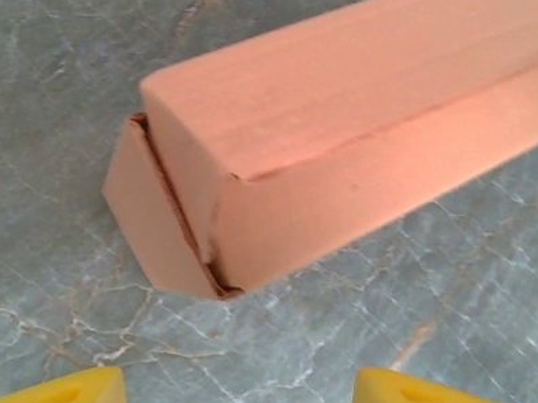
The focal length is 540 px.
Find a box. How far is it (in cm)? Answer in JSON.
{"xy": [389, 111], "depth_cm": 9.0}
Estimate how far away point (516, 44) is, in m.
0.106
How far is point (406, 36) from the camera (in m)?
0.106
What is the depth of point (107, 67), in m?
0.204
